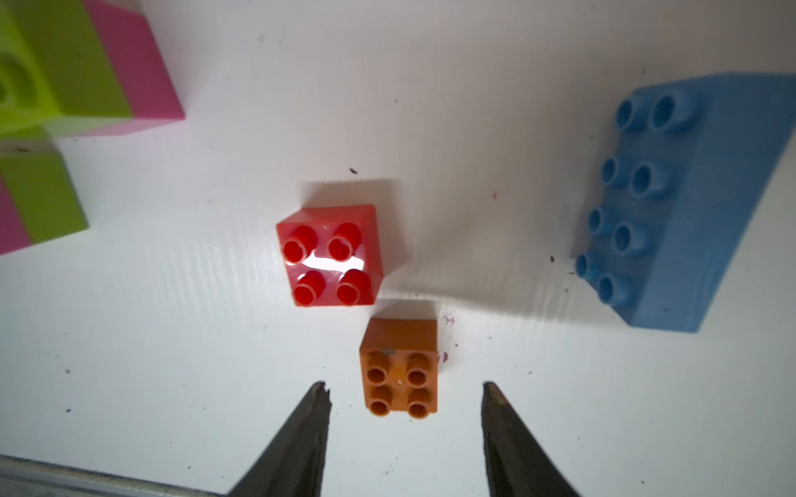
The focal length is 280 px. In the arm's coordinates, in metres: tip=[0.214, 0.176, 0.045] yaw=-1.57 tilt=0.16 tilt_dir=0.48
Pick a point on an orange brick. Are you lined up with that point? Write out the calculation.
Orange brick: pixel (398, 365)
Where the gripper would land: (406, 374)
Error right in the image ~ -0.003 m
Error up in the image ~ 0.001 m
Image right, in the arm's axes = (cos(yaw), sin(yaw)) = (cos(-1.57), sin(-1.57)) = (0.001, -1.000)
Image up, in the arm's axes = (-sin(yaw), cos(yaw)) = (1.000, 0.001)
Move = error right * image right + error up * image up = -0.003 * (0.001, -1.000) + 0.001 * (1.000, 0.001) = (0.001, 0.003) m
Goal = tip + move = (0.214, 0.176) + (0.001, 0.003) = (0.215, 0.179) m
Distance to move = sqrt(0.001**2 + 0.003**2) = 0.003 m
Lined up (within 0.02 m)? 0.003 < 0.02, so yes
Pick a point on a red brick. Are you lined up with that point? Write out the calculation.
Red brick: pixel (332, 254)
Where the gripper would land: (406, 374)
Error right in the image ~ -0.025 m
Error up in the image ~ 0.046 m
Image right, in the arm's axes = (cos(yaw), sin(yaw)) = (cos(-1.57), sin(-1.57)) = (0.001, -1.000)
Image up, in the arm's axes = (-sin(yaw), cos(yaw)) = (1.000, 0.001)
Move = error right * image right + error up * image up = -0.025 * (0.001, -1.000) + 0.046 * (1.000, 0.001) = (0.046, 0.025) m
Goal = tip + move = (0.214, 0.176) + (0.046, 0.025) = (0.260, 0.201) m
Distance to move = sqrt(0.046**2 + 0.025**2) = 0.052 m
Lined up (within 0.02 m)? 0.052 >= 0.02, so no
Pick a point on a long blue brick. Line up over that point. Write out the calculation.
Long blue brick: pixel (684, 202)
Where the gripper would land: (406, 374)
Error right in the image ~ 0.073 m
Error up in the image ~ 0.066 m
Image right, in the arm's axes = (cos(yaw), sin(yaw)) = (cos(-1.57), sin(-1.57)) = (0.001, -1.000)
Image up, in the arm's axes = (-sin(yaw), cos(yaw)) = (1.000, 0.001)
Move = error right * image right + error up * image up = 0.073 * (0.001, -1.000) + 0.066 * (1.000, 0.001) = (0.066, -0.073) m
Goal = tip + move = (0.214, 0.176) + (0.066, -0.073) = (0.280, 0.103) m
Distance to move = sqrt(0.066**2 + (-0.073)**2) = 0.098 m
Lined up before the move (within 0.02 m)? 0.098 >= 0.02, so no
